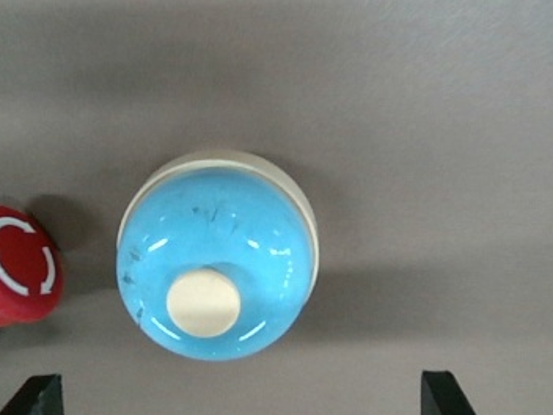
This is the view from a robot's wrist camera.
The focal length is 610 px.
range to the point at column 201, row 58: 18.7 cm
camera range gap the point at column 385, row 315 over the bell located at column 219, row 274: 4.4 cm
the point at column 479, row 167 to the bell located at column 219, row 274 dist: 9.1 cm
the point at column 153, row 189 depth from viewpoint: 18.7 cm
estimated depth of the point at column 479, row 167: 19.5 cm
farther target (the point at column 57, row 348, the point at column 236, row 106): the point at column 57, row 348
